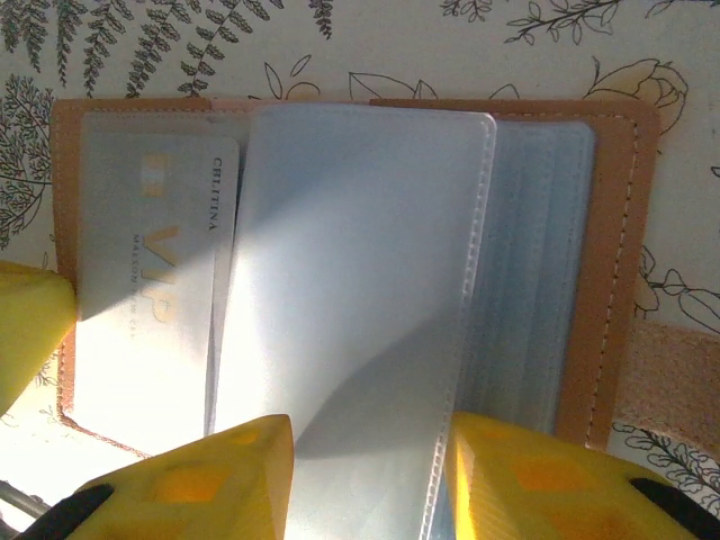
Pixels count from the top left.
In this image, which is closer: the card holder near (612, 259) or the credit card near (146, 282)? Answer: the card holder
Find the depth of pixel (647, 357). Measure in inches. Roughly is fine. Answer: about 3 inches
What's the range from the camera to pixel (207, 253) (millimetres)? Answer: about 111 millimetres
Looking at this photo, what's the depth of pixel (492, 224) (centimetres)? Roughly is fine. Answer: about 9 centimetres
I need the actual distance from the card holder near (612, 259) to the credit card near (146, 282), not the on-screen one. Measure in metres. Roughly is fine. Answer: about 0.11 metres
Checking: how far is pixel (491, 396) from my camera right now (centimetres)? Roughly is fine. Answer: about 9 centimetres
